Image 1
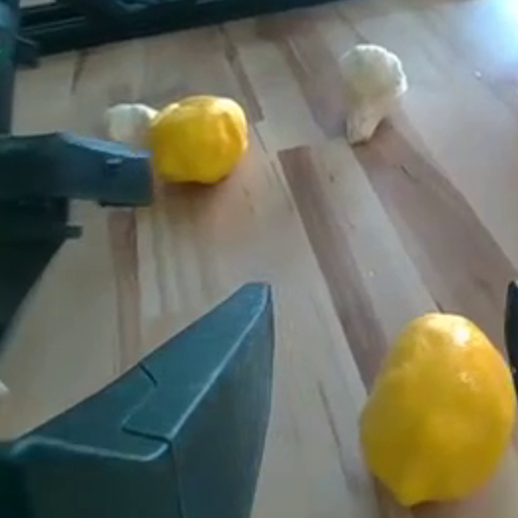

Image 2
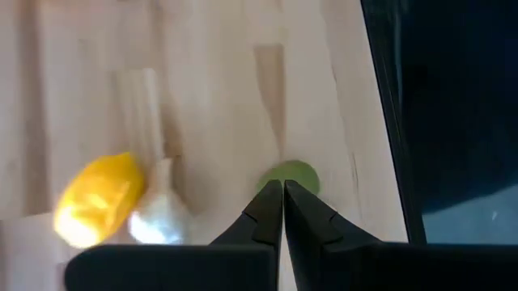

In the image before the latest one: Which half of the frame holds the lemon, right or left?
right

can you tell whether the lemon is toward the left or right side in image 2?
left

